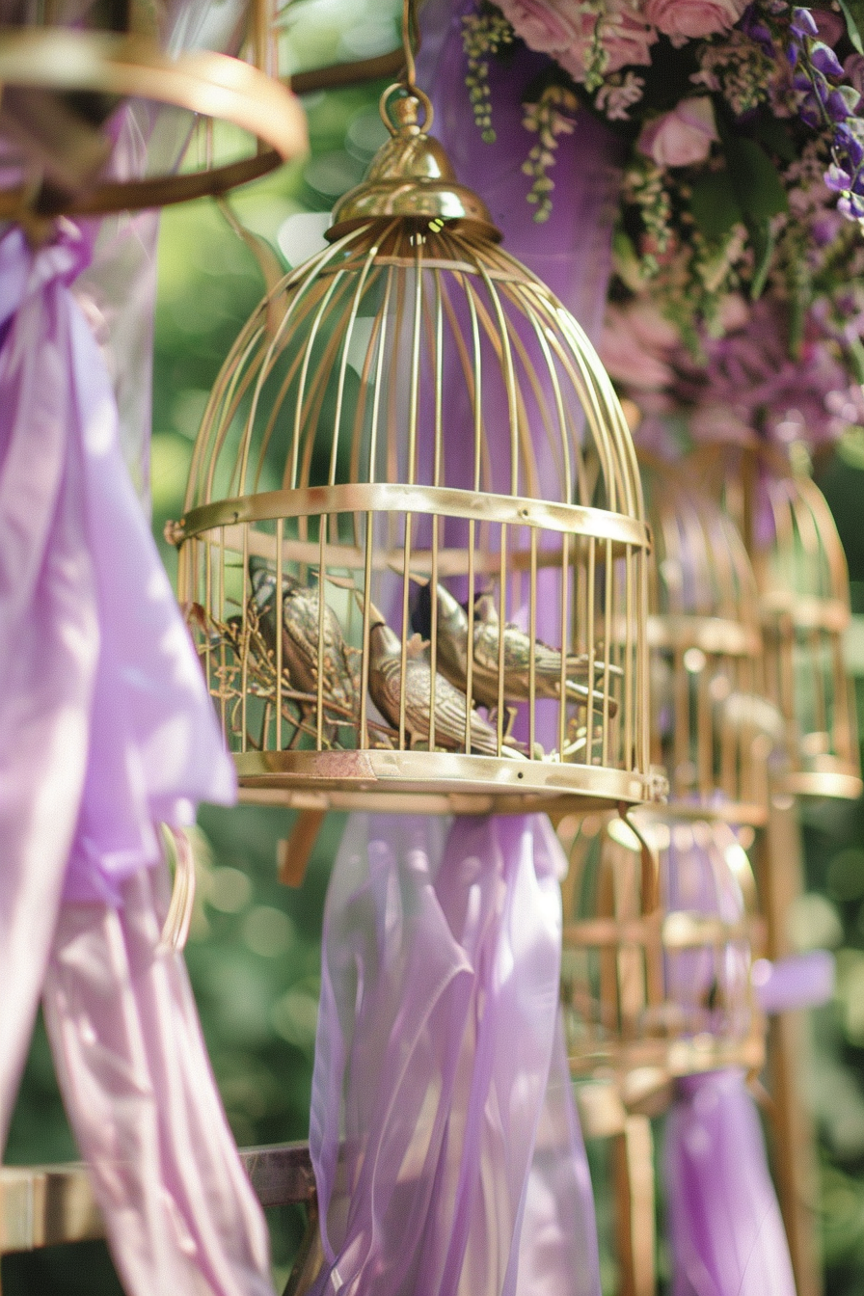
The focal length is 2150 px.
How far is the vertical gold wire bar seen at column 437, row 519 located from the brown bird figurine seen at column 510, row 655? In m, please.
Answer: 0.074
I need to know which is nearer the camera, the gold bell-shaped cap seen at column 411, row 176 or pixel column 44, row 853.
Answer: pixel column 44, row 853
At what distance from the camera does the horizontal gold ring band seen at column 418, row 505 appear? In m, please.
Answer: 0.940
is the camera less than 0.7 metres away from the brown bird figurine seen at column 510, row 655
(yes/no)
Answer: No
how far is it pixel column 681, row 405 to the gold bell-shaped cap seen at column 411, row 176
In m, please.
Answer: 0.508
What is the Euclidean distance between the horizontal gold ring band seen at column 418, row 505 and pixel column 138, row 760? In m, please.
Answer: 0.188
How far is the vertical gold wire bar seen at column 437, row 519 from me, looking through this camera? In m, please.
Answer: 0.973
